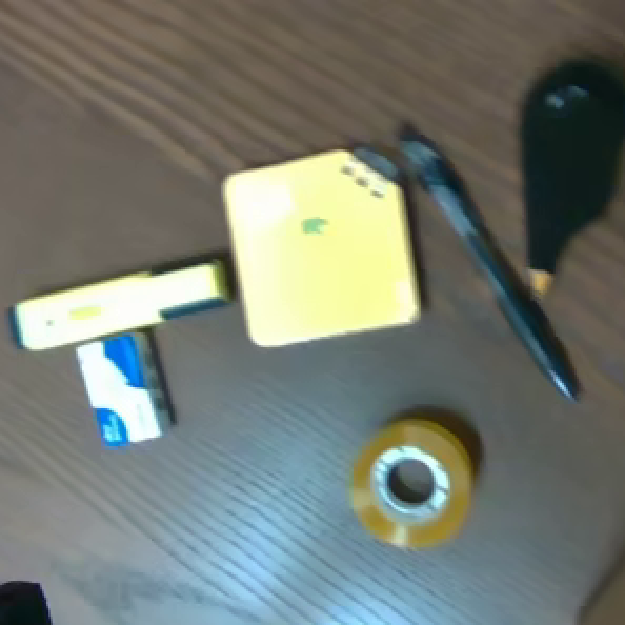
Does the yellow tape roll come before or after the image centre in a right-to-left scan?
Before
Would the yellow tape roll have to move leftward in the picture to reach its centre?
Yes
